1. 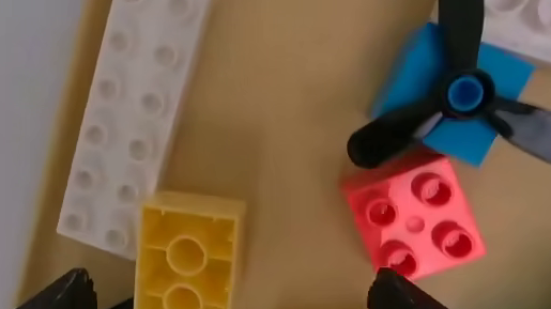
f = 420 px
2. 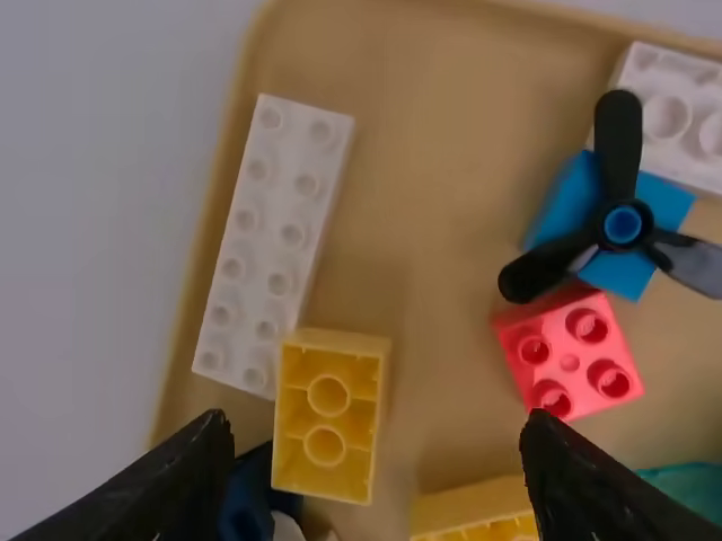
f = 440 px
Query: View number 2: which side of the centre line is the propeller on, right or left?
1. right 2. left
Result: 1
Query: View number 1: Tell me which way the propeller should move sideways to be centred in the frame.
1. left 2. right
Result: 1
